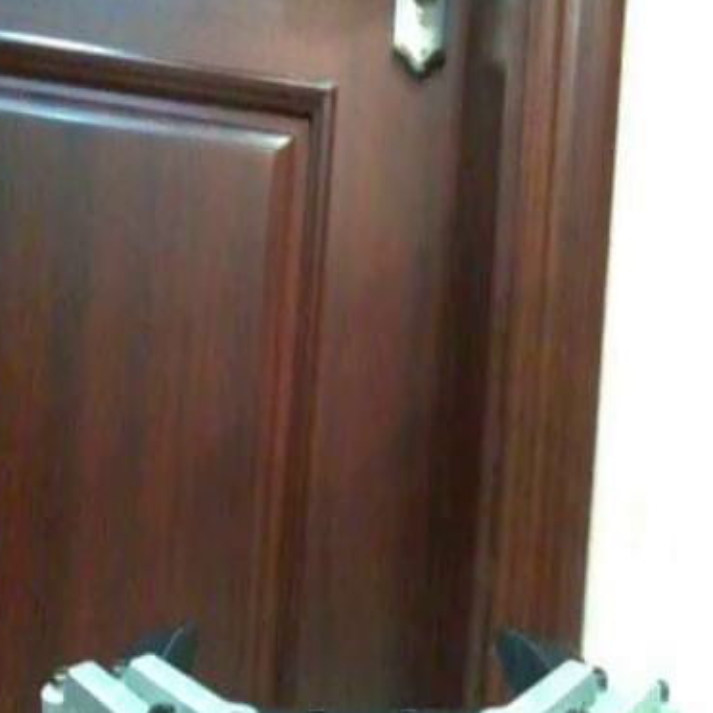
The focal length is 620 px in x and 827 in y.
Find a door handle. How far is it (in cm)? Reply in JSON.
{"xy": [413, 22], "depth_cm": 53.1}
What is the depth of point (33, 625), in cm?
51.4
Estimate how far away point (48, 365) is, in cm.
51.3
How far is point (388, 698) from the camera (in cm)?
53.9
